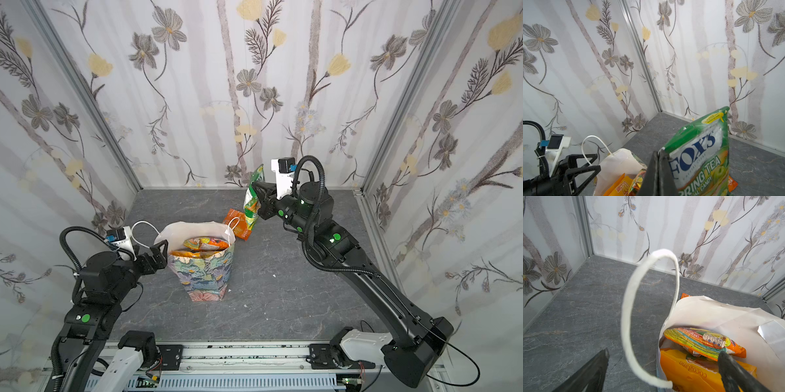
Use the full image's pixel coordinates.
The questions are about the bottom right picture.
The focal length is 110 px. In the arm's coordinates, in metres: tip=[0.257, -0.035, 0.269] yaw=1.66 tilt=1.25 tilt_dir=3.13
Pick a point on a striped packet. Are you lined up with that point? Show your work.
Striped packet: pixel (698, 340)
Where the gripper would land if lowered straight down: (631, 389)
Offset right in the image ≈ 0.093 m
Offset up in the image ≈ 0.053 m
Image right, in the arm's axes = (cos(yaw), sin(yaw)) = (cos(1.66), sin(1.66)) = (-0.089, 0.996)
Image up, in the arm's axes = (-sin(yaw), cos(yaw)) = (-0.996, -0.089)
Move = offset right * image right + offset up * image up = 0.093 * (-0.089, 0.996) + 0.053 * (-0.996, -0.089) = (-0.061, 0.088) m
Target = tip + move = (0.257, -0.035) + (-0.061, 0.088) = (0.196, 0.053) m
Distance to move = sqrt((-0.061)^2 + 0.088^2) = 0.107 m
Lined up (within 0.02 m)? 0.107 >= 0.02, so no
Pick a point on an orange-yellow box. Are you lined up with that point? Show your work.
Orange-yellow box: pixel (689, 374)
Where the gripper would land if lowered straight down: (631, 389)
Offset right in the image ≈ 0.060 m
Offset up in the image ≈ 0.001 m
Image right, in the arm's axes = (cos(yaw), sin(yaw)) = (cos(1.66), sin(1.66)) = (-0.089, 0.996)
Image up, in the arm's axes = (-sin(yaw), cos(yaw)) = (-0.996, -0.089)
Move = offset right * image right + offset up * image up = 0.060 * (-0.089, 0.996) + 0.001 * (-0.996, -0.089) = (-0.006, 0.060) m
Target = tip + move = (0.257, -0.035) + (-0.006, 0.060) = (0.251, 0.025) m
Distance to move = sqrt((-0.006)^2 + 0.060^2) = 0.060 m
Lined up (within 0.02 m)? 0.060 >= 0.02, so no
